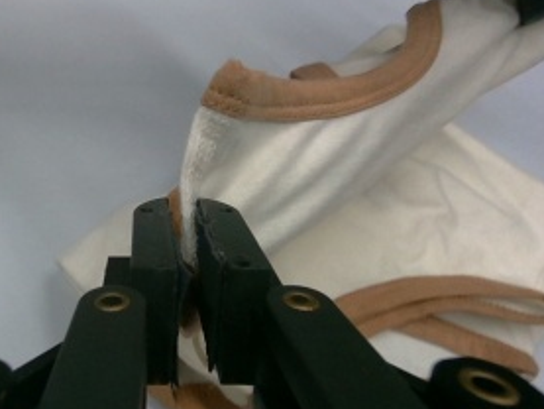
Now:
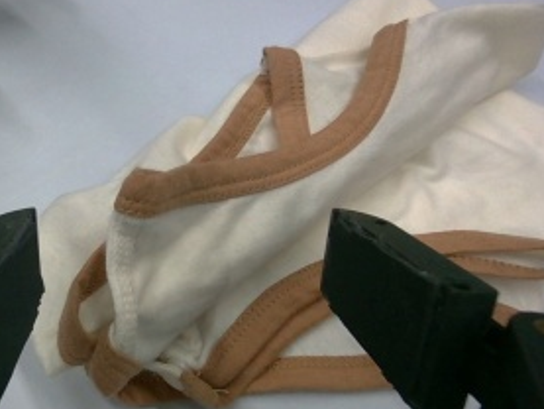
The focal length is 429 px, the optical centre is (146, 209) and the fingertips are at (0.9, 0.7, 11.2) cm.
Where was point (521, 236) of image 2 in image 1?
[518, 285]
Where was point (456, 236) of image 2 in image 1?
[465, 280]
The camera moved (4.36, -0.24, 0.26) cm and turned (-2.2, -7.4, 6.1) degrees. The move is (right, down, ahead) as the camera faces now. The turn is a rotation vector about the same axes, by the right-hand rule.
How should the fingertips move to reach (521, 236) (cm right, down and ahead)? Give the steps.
Match in image 1: (518, 285)
Lens distortion: small
With the camera's turn undone = (518, 285) rotated by (2.2, 7.4, -6.1) degrees = (632, 229)
Shift in x = 632 - 521 = 111 px
Pixels from centre = 632 - 146 = 486 px
Depth = (focal length · move right - pixels from centre · move ahead) / shift = (429 · 4.36 - 486 · 0.26) / 111 = (1870.44 - 126.36) / 111 = 1744.08 / 111 = 15.7 cm
Right of the camera ≈ 13.9 cm
Down from the camera ≈ 1.0 cm
From the fingertips = (right, down, depth) - fingertips = (13.9, 1.0, 15.7) - (0.9, 0.7, 11.2) = (13.0, 0.3, 4.5) cm
Between the fingers? no
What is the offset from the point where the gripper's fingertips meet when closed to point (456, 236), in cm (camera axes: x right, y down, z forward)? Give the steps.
Match in image 1: (465, 280)
Lens distortion: small
With the camera's turn undone = (465, 280) rotated by (2.2, 7.4, -6.1) degrees = (565, 229)
Shift in x = 565 - 456 = 109 px
Pixels from centre = 565 - 146 = 419 px
Depth = (focal length · move right - pixels from centre · move ahead) / shift = (429 · 4.36 - 419 · 0.26) / 109 = (1870.44 - 108.94) / 109 = 1761.5 / 109 = 16.2 cm
Right of the camera ≈ 11.9 cm
Down from the camera ≈ 1.0 cm
From the fingertips = (right, down, depth) - fingertips = (11.9, 1.0, 16.2) - (0.9, 0.7, 11.2) = (11.0, 0.3, 5.0) cm
Between the fingers? no
